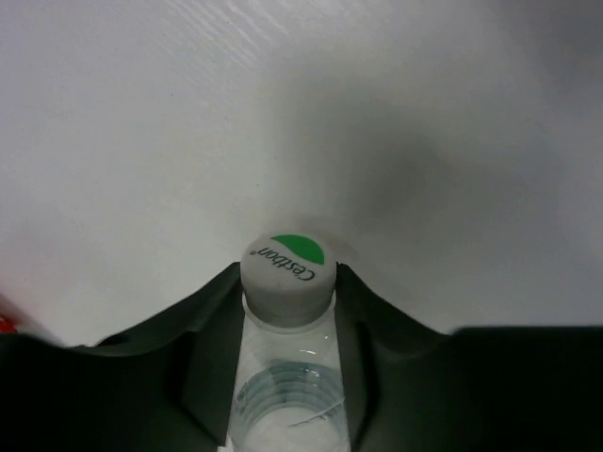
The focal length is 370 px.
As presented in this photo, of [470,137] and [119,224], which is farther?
[119,224]

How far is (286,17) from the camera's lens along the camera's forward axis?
4.08 inches

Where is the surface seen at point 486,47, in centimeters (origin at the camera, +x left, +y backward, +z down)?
(-4.9, -9.8, -4.8)

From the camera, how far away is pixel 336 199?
14.0 cm

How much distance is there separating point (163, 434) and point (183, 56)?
0.348 feet

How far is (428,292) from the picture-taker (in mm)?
160

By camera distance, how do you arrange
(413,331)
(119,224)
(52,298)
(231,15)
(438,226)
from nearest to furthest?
(413,331) → (231,15) → (438,226) → (119,224) → (52,298)

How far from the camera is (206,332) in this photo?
8.5cm

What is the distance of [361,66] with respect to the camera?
10.8 cm

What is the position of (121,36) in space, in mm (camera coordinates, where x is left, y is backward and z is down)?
(59, -117, -61)

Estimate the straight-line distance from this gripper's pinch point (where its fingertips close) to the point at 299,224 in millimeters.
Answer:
20

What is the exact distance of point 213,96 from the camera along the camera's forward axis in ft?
0.406

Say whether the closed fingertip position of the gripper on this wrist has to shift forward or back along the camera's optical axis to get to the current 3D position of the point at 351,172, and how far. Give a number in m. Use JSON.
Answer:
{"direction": "back", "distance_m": 0.018}

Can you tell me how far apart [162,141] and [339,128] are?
6.8 centimetres

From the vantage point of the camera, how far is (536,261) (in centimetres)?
13.8

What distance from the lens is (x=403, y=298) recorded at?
166 millimetres

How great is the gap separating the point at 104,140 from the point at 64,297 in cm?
13.8

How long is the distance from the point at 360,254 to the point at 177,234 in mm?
84

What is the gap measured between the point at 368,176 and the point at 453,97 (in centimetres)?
3.7

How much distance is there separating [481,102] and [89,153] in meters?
0.148

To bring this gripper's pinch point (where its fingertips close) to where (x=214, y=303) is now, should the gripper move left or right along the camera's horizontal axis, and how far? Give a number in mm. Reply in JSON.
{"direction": "left", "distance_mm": 18}

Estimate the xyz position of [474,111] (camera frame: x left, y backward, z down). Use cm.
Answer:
(-5.0, -10.9, -3.4)

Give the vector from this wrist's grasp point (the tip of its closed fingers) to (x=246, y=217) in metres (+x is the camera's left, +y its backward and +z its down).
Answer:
(0.018, -0.006, -0.022)

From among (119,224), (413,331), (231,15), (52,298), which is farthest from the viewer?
(52,298)

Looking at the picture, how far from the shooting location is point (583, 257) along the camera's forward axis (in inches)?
5.20

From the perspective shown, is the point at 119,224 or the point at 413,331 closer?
the point at 413,331

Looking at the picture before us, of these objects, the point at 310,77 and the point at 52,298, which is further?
the point at 52,298
